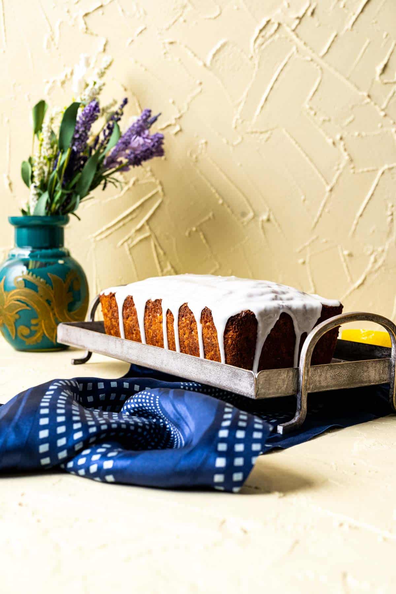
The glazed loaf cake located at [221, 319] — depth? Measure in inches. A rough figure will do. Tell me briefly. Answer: Close to 28 inches.
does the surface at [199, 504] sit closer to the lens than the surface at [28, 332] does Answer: yes
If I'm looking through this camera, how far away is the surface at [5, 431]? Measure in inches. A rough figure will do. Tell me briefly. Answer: 24 inches.
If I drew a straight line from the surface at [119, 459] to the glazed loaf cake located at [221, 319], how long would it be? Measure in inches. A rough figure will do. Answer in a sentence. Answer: My estimate is 7 inches.
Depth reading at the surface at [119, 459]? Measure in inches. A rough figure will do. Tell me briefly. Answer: 23 inches or so.
